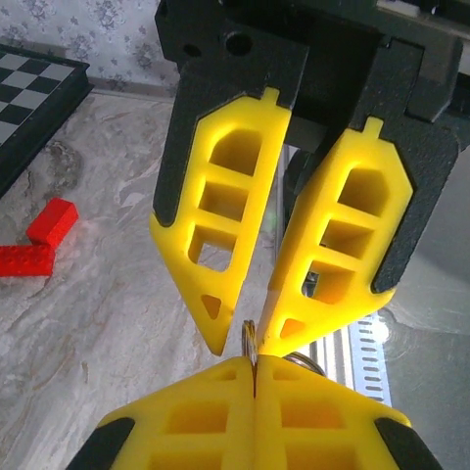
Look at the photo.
Which way should the red plastic block located at <50, 227> slide to reach the nearer side edge of the photo, left or right?
Left.
Turning the camera which way, right or left, would fail to move the red plastic block located at <50, 227> toward the centre of the frame?
Right.
